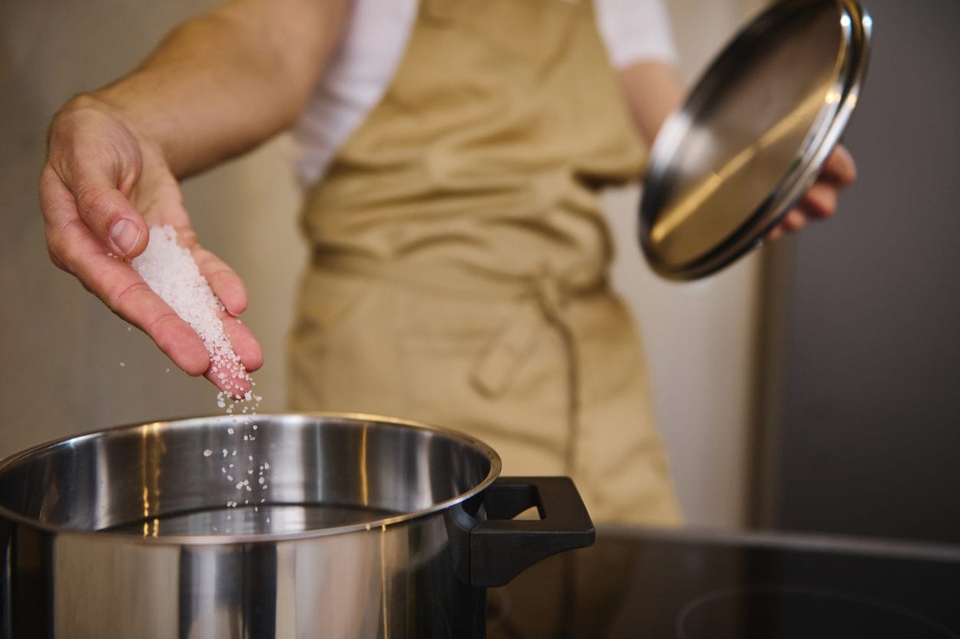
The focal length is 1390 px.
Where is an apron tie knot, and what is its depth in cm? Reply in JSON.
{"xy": [520, 334], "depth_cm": 126.8}
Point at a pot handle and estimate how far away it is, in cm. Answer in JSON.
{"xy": [524, 534], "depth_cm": 65.1}
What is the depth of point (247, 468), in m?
0.760
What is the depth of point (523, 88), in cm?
130.5
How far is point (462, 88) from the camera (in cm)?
127.9
